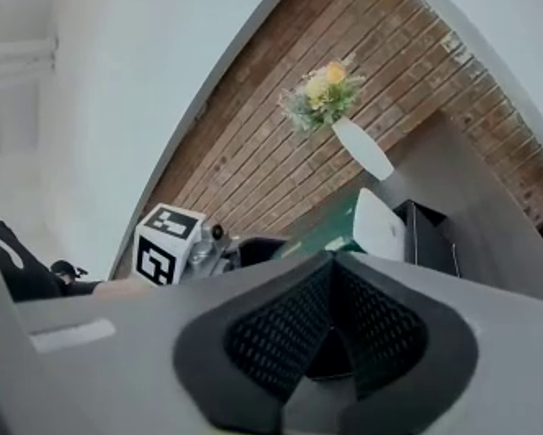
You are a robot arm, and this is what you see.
The container at (427,233) and the point at (305,206): which is further from the camera? Answer in a sentence.
=> Between the point at (305,206) and the container at (427,233), the one that lies farther from the camera is the point at (305,206).
Determine the distance from the container at (427,233) to the point at (267,206). Answer in a sentence.
=> The vector from the container at (427,233) to the point at (267,206) has a length of 96.1 cm.
Which sits closer to the camera, the point at (265,162) or the point at (233,260), in this frame? Answer in a sentence.
=> Checking the point at (265,162) against the point at (233,260), the one with less depth is the point at (233,260).
What's the additional depth of the point at (242,77) compared with the point at (375,332)? Answer in a sentence.
=> The depth offset of the point at (242,77) relative to the point at (375,332) is 78.3 cm.
Check whether the point at (267,206) lies at a greater depth than the point at (496,270). Write 1 for yes and 0 for no.
=> 1
